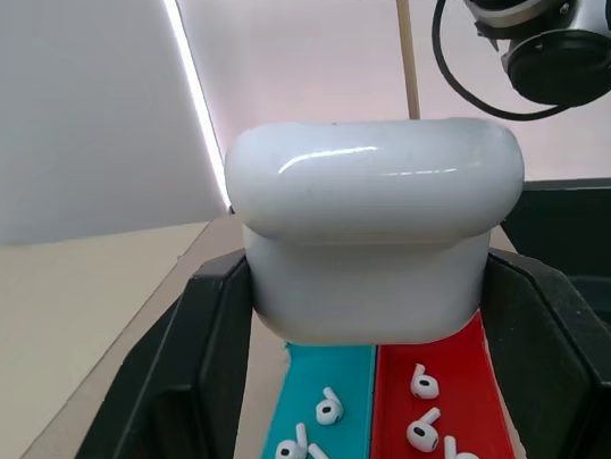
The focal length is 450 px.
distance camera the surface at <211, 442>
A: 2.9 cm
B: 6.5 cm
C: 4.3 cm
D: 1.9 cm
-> B
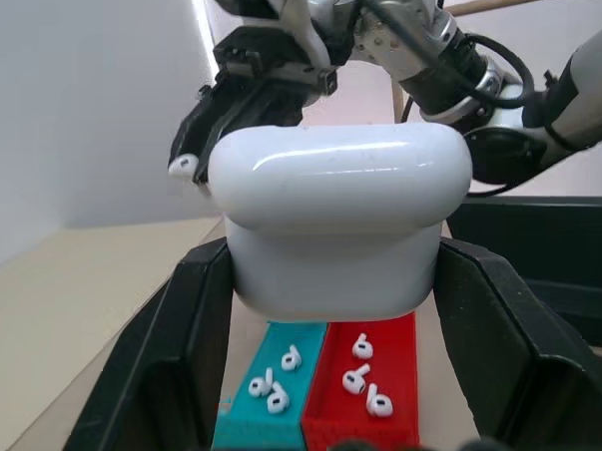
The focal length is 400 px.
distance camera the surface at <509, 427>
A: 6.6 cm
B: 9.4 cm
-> A
